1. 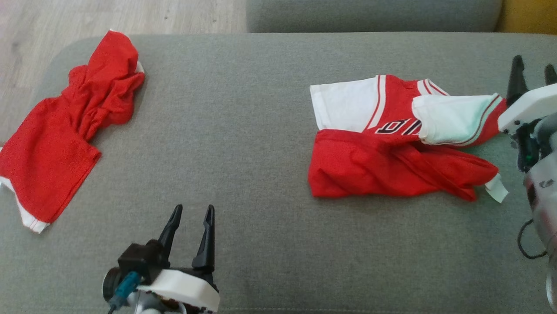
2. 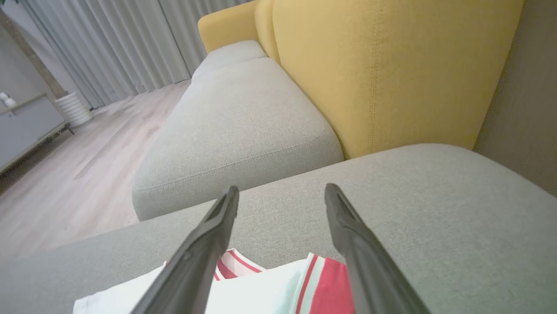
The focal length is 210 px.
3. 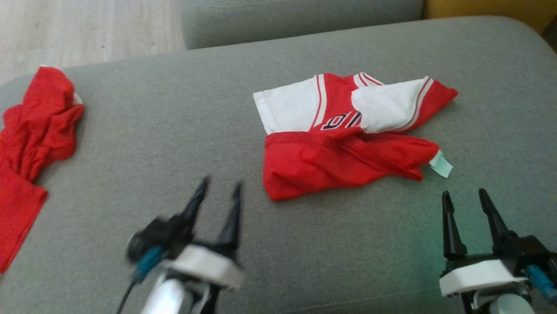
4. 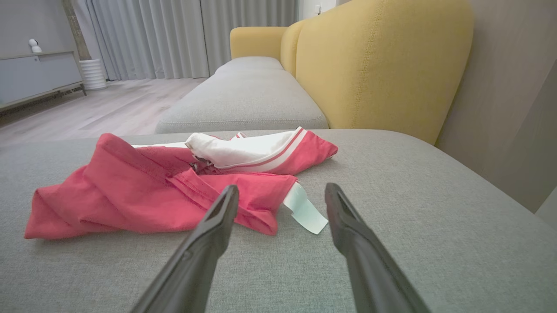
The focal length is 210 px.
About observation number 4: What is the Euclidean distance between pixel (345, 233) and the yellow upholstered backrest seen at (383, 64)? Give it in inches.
Approx. 23.3 in.
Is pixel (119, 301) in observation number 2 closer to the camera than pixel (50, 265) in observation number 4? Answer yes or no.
No.
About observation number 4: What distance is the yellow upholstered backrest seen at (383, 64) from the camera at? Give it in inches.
Approx. 21.0 in.
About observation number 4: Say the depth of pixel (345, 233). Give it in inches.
Approx. 3.2 in.
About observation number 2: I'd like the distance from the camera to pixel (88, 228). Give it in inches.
Approx. 39.6 in.
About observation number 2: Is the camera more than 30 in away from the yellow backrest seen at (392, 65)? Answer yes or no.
No.
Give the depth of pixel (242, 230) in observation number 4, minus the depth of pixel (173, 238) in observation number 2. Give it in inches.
-3.5 in.
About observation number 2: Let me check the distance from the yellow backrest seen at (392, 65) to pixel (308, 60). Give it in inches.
Approx. 15.5 in.
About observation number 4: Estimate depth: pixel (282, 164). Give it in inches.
Approx. 11.1 in.
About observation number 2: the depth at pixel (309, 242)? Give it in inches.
Approx. 9.9 in.
